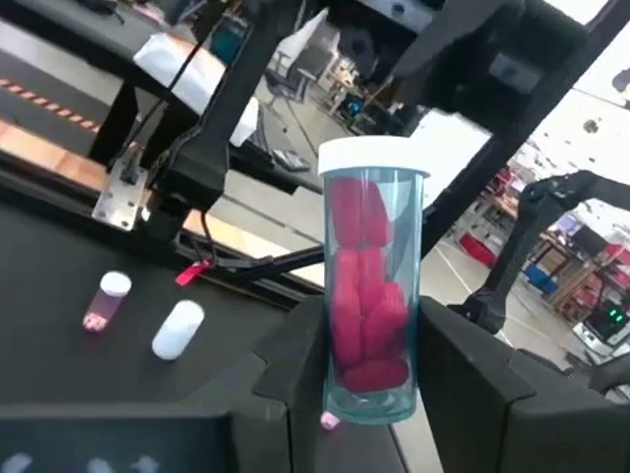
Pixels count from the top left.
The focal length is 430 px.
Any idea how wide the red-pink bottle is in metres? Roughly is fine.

0.02 m

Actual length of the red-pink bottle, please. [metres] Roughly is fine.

0.06 m

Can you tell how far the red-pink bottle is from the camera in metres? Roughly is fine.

0.09 m

